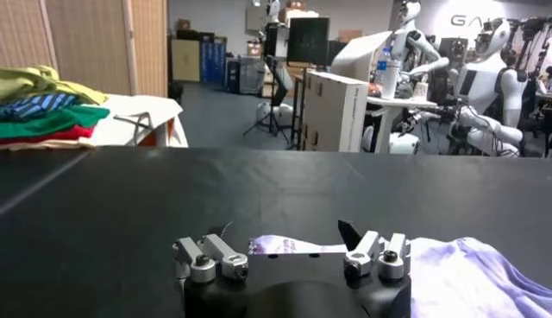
> How long would a straight line from the spot at (x=48, y=28) to the spot at (x=536, y=179) be (cm)?
247.8 centimetres
> Find the real distance, not the image one, between the spot at (x=256, y=275) and the spot at (x=123, y=54). (Unit: cm)
210.3 centimetres
> What is the Euclidean distance between the spot at (x=254, y=304) and the spot at (x=87, y=247) (cm)?
25.7 centimetres
> I need to know which is nearer the camera, the spot at (x=87, y=247) or the spot at (x=536, y=179).
The spot at (x=87, y=247)
> For the spot at (x=208, y=102) and the spot at (x=254, y=304), whose distance to the camera is larger?
The spot at (x=208, y=102)
> Let me know whether the spot at (x=48, y=28) is farther from the camera than 300 centimetres.
No
